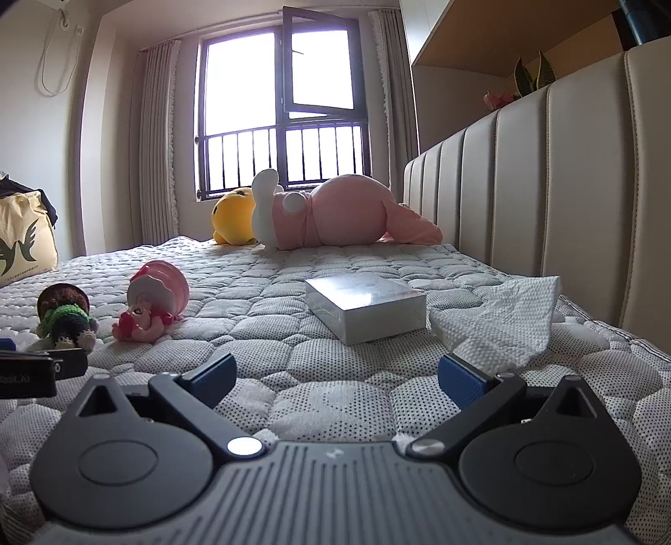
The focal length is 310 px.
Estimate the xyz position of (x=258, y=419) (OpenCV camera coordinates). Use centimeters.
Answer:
(-4.4, 7.6, 16.1)

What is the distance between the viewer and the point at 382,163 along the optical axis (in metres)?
2.127

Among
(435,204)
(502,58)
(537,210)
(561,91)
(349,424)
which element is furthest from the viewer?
(502,58)

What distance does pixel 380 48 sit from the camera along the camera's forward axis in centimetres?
189.8

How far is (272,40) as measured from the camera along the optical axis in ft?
6.434

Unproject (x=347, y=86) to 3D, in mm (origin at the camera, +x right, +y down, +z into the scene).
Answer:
(83, -1542, 2084)

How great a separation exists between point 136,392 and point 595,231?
1.439 feet

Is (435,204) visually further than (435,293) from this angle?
Yes

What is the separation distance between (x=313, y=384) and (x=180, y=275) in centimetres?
24.2

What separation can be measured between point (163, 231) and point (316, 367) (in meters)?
2.383

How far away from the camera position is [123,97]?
1733 mm

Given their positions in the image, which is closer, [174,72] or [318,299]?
[318,299]

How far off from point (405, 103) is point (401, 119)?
0.457 feet

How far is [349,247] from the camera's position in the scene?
822 mm

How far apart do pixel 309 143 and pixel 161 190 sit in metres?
1.204

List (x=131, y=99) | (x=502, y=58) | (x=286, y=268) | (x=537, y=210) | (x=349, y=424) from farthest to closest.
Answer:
(x=131, y=99)
(x=502, y=58)
(x=286, y=268)
(x=537, y=210)
(x=349, y=424)

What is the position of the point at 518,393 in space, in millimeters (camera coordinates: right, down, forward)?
(52, 31, 75)

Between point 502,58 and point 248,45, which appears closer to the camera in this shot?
point 502,58

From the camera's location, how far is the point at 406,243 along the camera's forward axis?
0.837 meters

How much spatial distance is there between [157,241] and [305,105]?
153.1cm

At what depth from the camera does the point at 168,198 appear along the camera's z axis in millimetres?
2079

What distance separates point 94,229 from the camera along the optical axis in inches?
62.21

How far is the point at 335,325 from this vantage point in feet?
0.901
